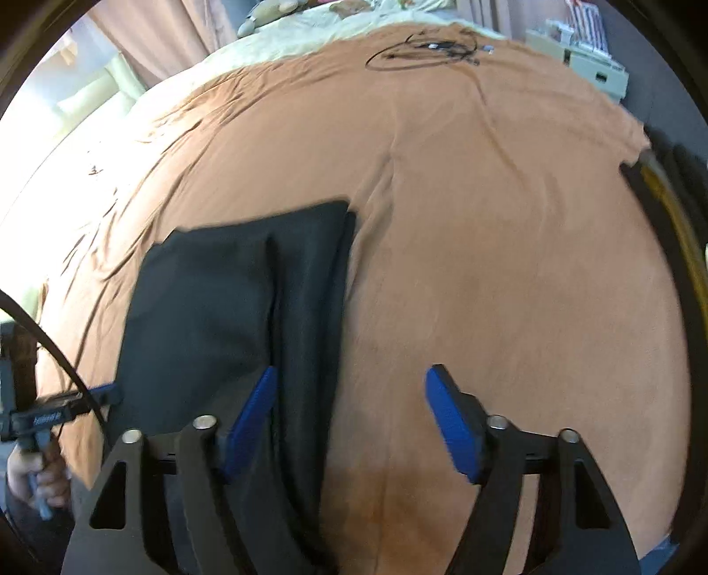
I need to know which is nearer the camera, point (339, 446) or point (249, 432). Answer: Point (249, 432)
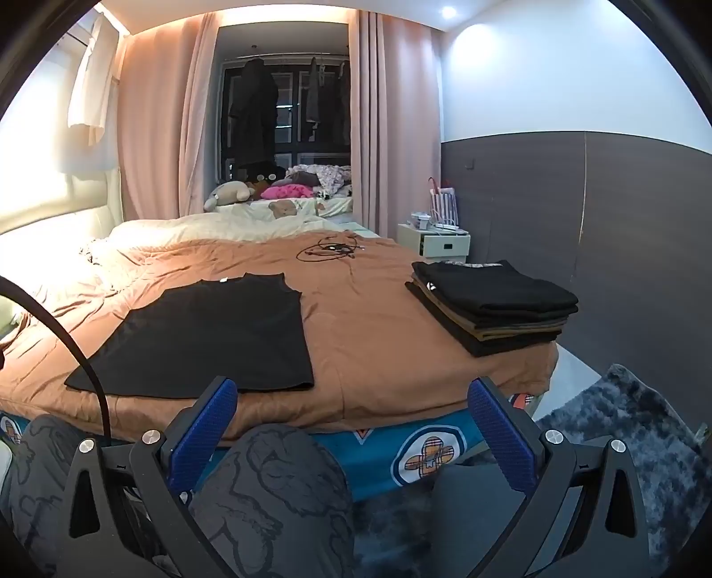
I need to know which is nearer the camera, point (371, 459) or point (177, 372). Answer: Point (177, 372)
